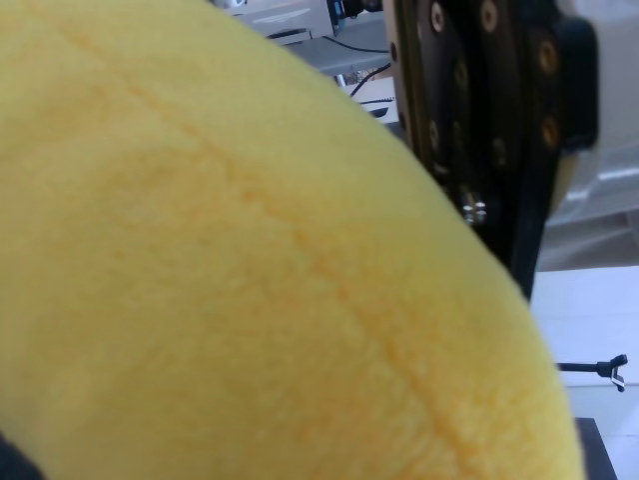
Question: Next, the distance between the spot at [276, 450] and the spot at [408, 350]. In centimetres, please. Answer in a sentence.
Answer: The spot at [408, 350] lies at a distance from the spot at [276, 450] of about 2.0 centimetres.

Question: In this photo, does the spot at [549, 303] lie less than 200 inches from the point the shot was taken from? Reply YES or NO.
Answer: YES

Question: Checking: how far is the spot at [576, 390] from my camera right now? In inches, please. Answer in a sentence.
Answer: The spot at [576, 390] is at a depth of 96.2 inches.

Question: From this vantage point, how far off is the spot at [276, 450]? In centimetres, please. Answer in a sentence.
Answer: Measured from the camera, the spot at [276, 450] is 7.2 centimetres away.

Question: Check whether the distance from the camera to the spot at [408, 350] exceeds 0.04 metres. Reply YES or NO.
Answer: YES

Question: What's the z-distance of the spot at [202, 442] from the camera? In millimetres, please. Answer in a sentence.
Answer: The depth of the spot at [202, 442] is 73 millimetres.

